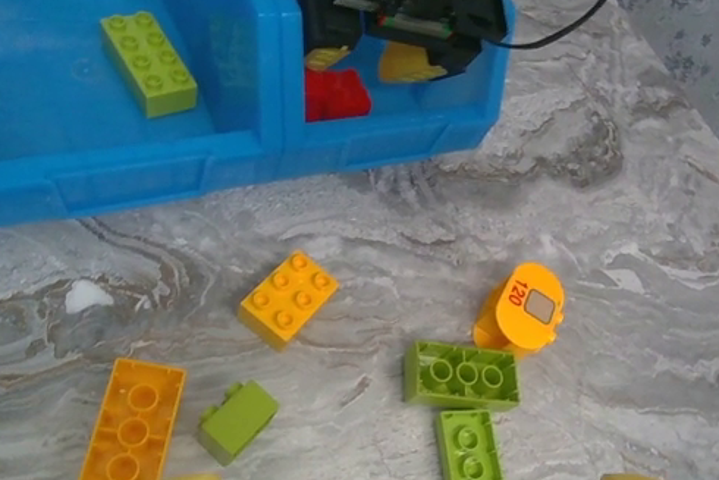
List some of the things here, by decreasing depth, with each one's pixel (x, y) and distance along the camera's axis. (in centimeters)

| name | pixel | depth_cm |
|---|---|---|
| yellow toy block | [401, 62] | 36.2 |
| yellow toy block | [523, 314] | 34.7 |
| green toy brick | [138, 47] | 34.5 |
| green toy brick | [439, 375] | 32.9 |
| yellow toy block | [298, 288] | 31.5 |
| green toy brick | [225, 430] | 25.8 |

